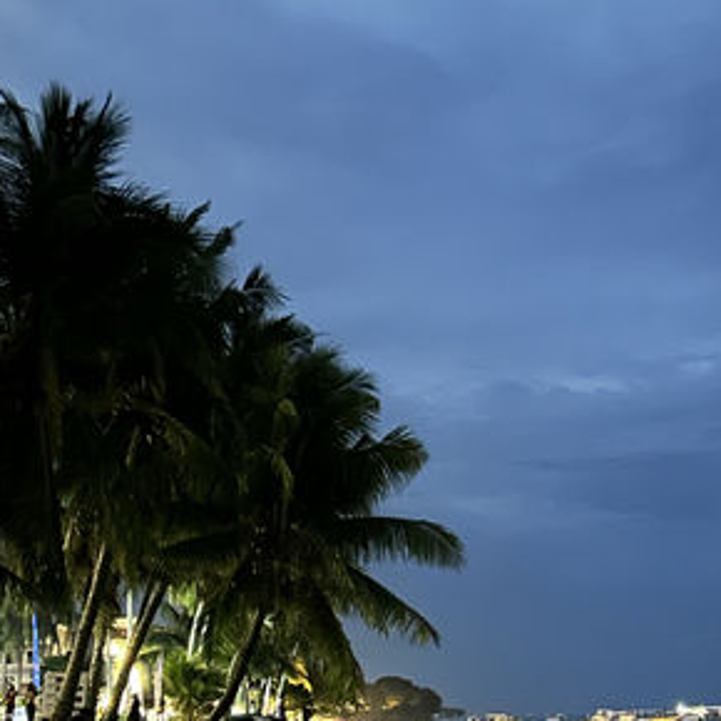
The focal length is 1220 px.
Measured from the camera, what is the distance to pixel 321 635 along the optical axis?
2691 centimetres

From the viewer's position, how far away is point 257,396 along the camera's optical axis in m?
27.2

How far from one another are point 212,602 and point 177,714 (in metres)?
21.9

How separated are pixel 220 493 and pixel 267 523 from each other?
128cm

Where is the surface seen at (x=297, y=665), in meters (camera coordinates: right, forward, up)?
(-2.93, 55.94, -14.06)

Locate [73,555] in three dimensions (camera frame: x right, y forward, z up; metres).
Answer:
(-6.45, 28.36, -4.48)

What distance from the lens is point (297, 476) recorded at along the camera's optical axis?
88.6 ft

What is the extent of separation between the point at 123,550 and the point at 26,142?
8.18 metres

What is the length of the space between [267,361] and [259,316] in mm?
1831

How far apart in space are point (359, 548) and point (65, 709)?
23.2ft

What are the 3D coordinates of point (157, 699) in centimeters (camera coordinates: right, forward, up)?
(-918, 5579, -1549)

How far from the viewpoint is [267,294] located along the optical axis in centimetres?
2989

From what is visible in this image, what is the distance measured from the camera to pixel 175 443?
23174 millimetres

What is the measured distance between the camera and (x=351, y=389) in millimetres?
28026

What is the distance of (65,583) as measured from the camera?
2489cm

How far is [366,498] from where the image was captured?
2723 cm

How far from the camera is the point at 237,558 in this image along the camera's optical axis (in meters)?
26.6
